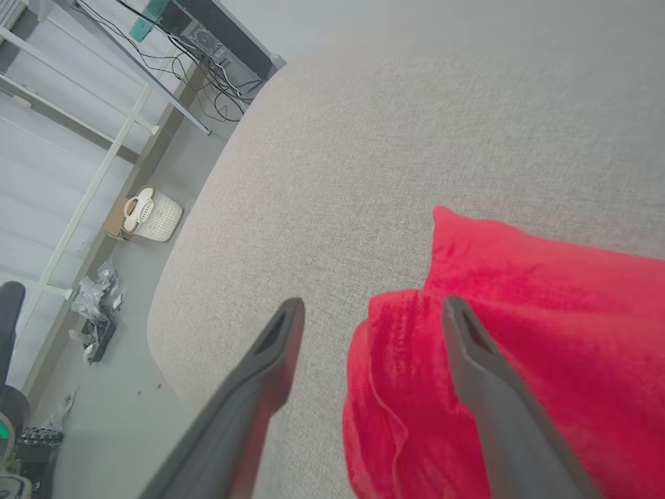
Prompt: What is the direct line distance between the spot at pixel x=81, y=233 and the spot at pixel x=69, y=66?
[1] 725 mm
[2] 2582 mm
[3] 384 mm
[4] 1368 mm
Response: 1

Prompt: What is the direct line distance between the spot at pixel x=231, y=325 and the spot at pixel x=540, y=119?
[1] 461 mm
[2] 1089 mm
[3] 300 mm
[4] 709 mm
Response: 3

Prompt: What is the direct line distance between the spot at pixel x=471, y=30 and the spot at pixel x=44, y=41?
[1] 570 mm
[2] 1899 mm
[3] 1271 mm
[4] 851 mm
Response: 2

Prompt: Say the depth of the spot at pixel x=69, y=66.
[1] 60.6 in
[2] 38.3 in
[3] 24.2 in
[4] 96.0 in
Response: 1

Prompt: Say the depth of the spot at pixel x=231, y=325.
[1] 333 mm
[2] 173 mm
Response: 1

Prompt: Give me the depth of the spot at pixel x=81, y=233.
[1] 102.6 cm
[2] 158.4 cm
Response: 2

